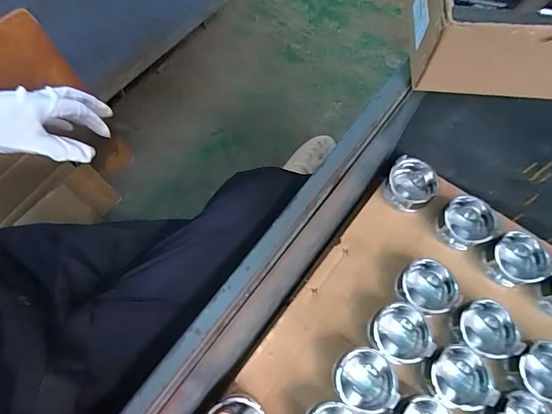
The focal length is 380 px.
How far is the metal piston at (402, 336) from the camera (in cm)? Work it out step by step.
Edge pixels: (369, 333), (431, 333)
Physical size ≈ 9.7 cm
Size in the image = 431 − 369 = 62 px
Depth = focal length × physical size / size in the image = 380 × 9.7 / 62 = 59.5 cm
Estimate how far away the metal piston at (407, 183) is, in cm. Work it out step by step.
Edge pixels: (422, 160), (397, 209)
Physical size ≈ 10.0 cm
Size in the image = √((422 − 397)² + (209 − 160)²) = 55 px
Depth = focal length × physical size / size in the image = 380 × 10.0 / 55 = 69.1 cm
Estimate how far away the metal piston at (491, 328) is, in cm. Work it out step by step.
Edge pixels: (459, 328), (518, 329)
Physical size ≈ 9.4 cm
Size in the image = √((518 − 459)² + (329 − 328)²) = 59 px
Depth = focal length × physical size / size in the image = 380 × 9.4 / 59 = 60.5 cm
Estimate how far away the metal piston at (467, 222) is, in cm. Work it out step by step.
Edge pixels: (438, 222), (497, 222)
Physical size ≈ 10.3 cm
Size in the image = 497 − 438 = 59 px
Depth = focal length × physical size / size in the image = 380 × 10.3 / 59 = 66.3 cm
